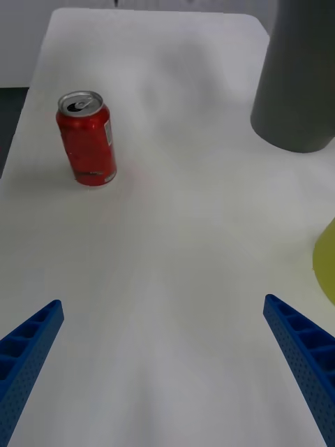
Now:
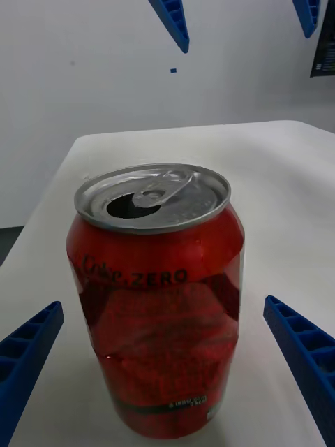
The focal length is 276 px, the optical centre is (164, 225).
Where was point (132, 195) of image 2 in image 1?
[75, 103]
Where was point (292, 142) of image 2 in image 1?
[231, 45]
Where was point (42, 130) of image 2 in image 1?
out of view
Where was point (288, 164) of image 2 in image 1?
[214, 68]
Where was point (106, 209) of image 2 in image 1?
[67, 107]
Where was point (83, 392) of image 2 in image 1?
[63, 175]
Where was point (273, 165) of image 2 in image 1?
[203, 68]
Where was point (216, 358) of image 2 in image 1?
[103, 158]
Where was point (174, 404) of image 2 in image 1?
[91, 172]
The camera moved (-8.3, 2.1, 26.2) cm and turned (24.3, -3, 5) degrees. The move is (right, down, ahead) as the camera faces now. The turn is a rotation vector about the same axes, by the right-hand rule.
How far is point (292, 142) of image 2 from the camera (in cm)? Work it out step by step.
Match in image 1: (231, 45)
Lens distortion: small
Corrected for the turn = (231, 45) rotated by (-24.3, 3, -5) degrees = (226, 176)
Shift in x = 226 − 292 = -66 px
Pixels from centre = 226 − 164 = 62 px
Depth = (focal length × move right − pixels from centre × move ahead) / shift = (276 × (-8.3) − 62 × 26.2) / (-66) = (-2290.8 − 1624.4) / (-66) = -3915.2 / (-66) = 59.3 cm
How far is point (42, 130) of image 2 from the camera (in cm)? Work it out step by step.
Match in image 1: out of view, so can't triangulate
Depth ≈ 144.2 cm
